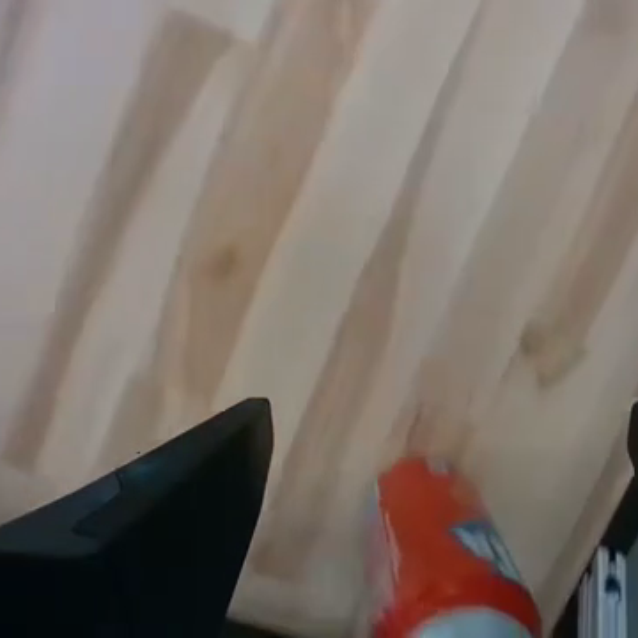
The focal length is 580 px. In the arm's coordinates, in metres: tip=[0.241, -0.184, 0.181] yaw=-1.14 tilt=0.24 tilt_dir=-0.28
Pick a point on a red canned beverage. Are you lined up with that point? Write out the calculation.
Red canned beverage: at (449, 587)
Going straight down, the gripper lands at: (363, 301)
Gap right in the image ≈ 0.018 m
Gap up in the image ≈ -0.088 m
Image right, in the arm's axes = (cos(yaw), sin(yaw)) = (cos(-1.14), sin(-1.14)) = (0.418, -0.909)
Image up, in the arm's axes = (-sin(yaw), cos(yaw)) = (0.909, 0.418)
Move = gap right * image right + gap up * image up = 0.018 * (0.418, -0.909) + (-0.088) * (0.909, 0.418) = (-0.072, -0.053) m
Goal = tip + move = (0.241, -0.184) + (-0.072, -0.053) = (0.169, -0.237) m
Distance to move = sqrt((-0.072)^2 + (-0.053)^2) = 0.089 m
Lined up (within 0.02 m)? 0.089 >= 0.02, so no
